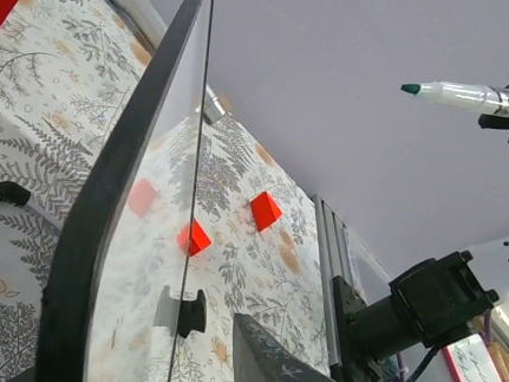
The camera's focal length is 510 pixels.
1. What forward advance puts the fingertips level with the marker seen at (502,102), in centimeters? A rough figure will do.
~9 cm
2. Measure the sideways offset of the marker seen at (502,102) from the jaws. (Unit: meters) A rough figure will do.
right: 0.12 m
